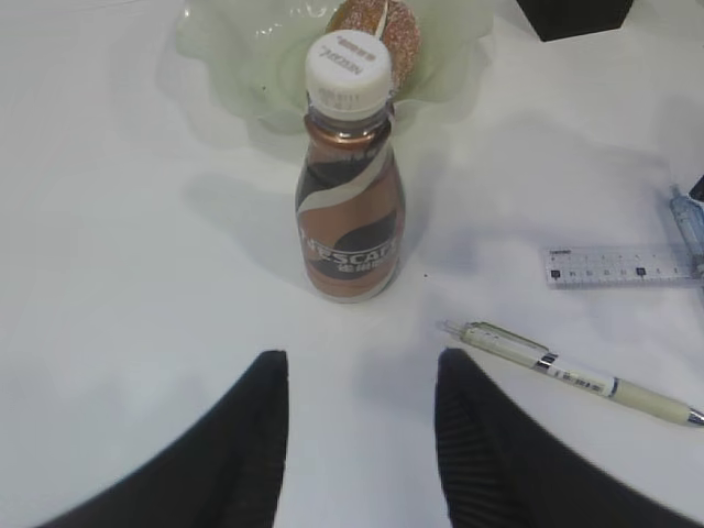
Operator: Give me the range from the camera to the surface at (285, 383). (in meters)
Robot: 0.109 metres.
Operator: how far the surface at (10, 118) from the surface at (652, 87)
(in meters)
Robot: 0.486 metres.
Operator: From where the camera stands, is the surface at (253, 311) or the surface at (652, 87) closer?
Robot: The surface at (253, 311).
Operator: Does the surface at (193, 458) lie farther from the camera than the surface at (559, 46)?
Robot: No.
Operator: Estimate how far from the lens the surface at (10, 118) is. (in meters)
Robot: 0.406 metres.
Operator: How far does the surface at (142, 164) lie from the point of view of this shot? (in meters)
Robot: 0.384 metres.
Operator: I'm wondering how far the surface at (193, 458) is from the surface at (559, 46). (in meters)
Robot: 0.455 metres.
